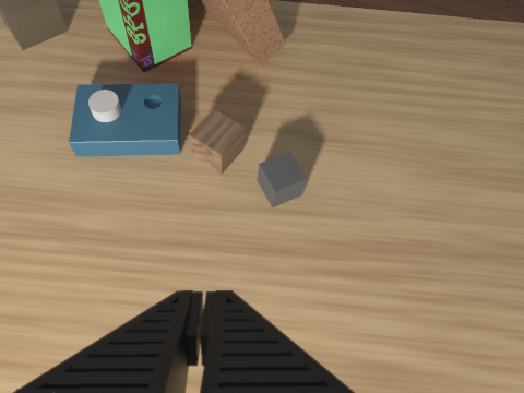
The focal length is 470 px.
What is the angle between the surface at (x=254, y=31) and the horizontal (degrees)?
90
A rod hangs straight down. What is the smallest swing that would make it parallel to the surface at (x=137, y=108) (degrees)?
90
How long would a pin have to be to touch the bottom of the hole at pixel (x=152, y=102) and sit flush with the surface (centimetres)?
0.4
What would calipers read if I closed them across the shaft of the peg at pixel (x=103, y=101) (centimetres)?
1.8
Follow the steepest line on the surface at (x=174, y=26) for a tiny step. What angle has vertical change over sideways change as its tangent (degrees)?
90
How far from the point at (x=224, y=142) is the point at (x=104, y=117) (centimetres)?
7.8
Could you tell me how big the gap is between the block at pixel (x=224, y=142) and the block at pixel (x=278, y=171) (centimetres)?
2.1
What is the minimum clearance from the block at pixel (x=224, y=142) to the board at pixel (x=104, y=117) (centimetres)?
0.8
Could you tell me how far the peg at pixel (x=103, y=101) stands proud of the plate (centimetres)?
1.0
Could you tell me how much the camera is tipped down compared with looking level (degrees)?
63
